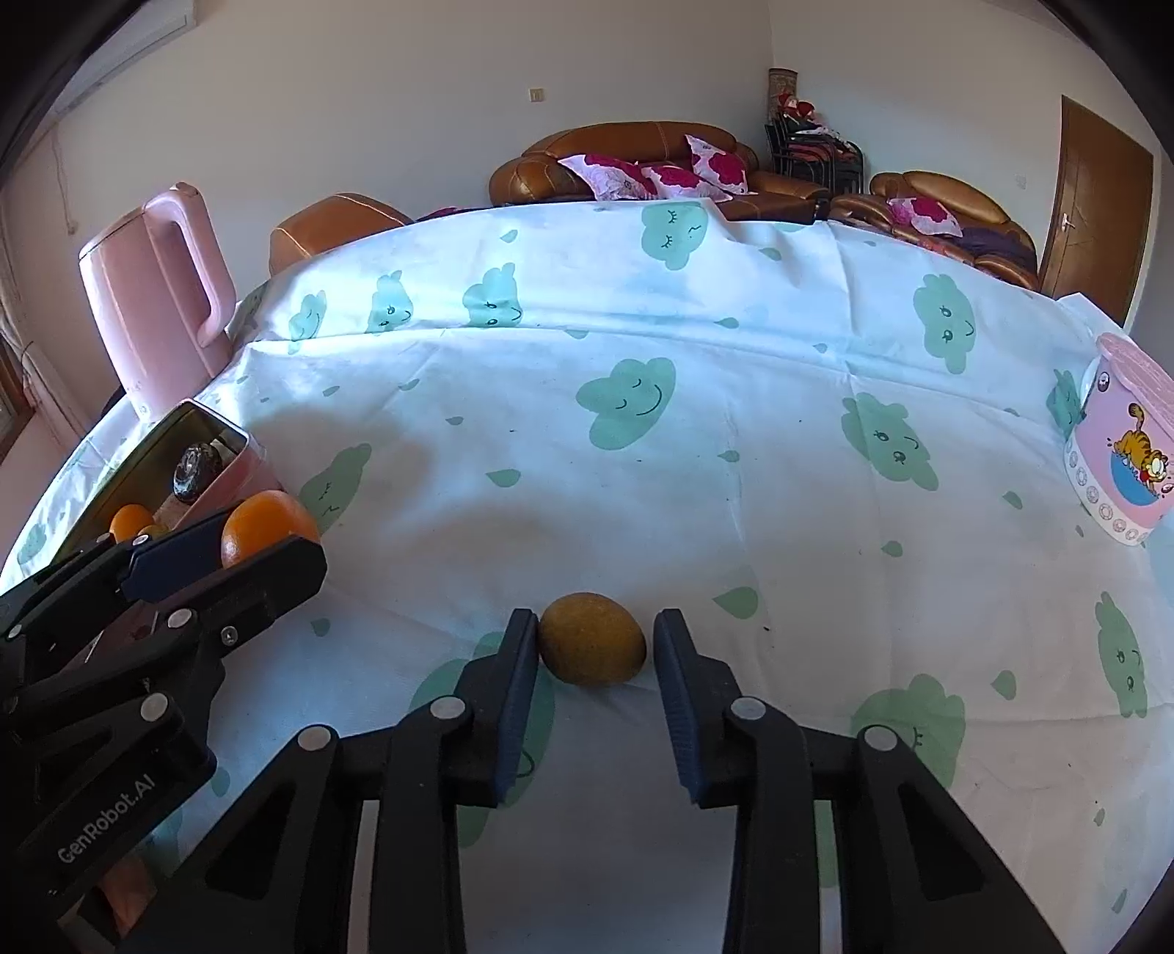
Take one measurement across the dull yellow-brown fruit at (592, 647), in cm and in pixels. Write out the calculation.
Actual size: about 2.5 cm
Opposite edges: (592, 593), (592, 685)
Size in pixels = 685 - 593 = 92 px
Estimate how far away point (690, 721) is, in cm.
7.6
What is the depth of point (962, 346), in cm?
18.5
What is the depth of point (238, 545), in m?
0.100
